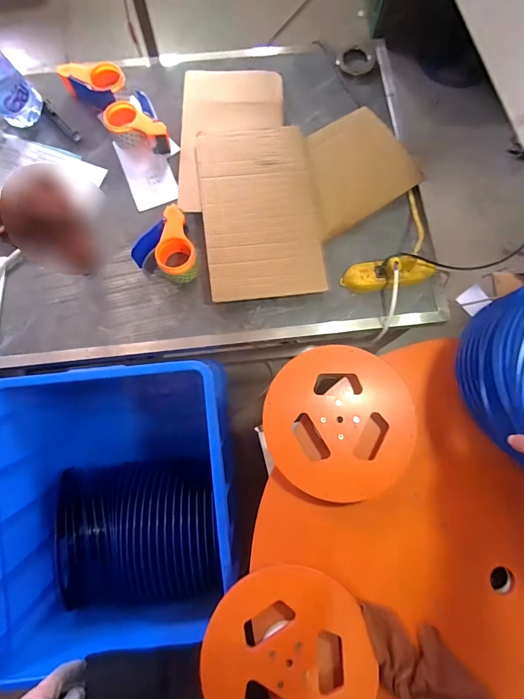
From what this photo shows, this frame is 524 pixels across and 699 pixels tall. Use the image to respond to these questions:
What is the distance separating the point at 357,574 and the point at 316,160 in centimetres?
85.9

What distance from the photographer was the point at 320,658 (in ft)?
1.958

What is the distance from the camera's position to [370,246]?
83.9 centimetres

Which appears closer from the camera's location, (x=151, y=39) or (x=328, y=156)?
(x=328, y=156)

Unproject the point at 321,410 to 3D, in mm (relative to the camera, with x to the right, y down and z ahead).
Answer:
(109, 112, 664)

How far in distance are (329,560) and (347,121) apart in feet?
3.067

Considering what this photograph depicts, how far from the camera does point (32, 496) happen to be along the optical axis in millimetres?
843

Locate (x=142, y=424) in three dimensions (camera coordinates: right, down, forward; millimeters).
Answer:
(-358, 225, 1082)

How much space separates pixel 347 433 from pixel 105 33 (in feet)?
6.789

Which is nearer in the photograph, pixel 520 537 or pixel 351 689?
pixel 351 689

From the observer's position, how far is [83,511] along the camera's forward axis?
817 mm

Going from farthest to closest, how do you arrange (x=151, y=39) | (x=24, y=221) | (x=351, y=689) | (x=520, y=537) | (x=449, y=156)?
(x=449, y=156) > (x=151, y=39) > (x=24, y=221) > (x=520, y=537) > (x=351, y=689)

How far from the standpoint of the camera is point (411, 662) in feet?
1.915

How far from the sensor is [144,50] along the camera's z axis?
1.117m

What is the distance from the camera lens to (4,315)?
0.791 metres

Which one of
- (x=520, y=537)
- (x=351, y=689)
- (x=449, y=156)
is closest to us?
(x=351, y=689)

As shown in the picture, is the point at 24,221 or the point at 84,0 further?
the point at 84,0

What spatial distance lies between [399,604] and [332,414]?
0.334 m

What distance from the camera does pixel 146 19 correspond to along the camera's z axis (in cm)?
104.5

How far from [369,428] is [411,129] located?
1.740 m

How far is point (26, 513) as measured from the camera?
32.44 inches

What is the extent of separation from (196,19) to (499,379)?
193.1 cm

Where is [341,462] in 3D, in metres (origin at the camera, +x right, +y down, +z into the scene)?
(0.141, 0.201, 0.645)
